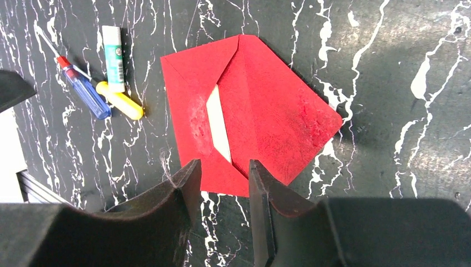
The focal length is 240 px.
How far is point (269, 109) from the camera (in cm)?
22.6
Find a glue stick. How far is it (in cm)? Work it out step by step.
Location: (111, 31)
Opposite edges: (110, 26), (116, 92)
Apparent size = sqrt((116 - 110)**2 + (92 - 26)**2) = 66 px
True size ~ 8.1 cm
Distance from the camera = focal length * true size / apparent size = 240 * 8.1 / 66 = 29.5 cm
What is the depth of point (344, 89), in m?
0.191
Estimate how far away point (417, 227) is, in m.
0.032
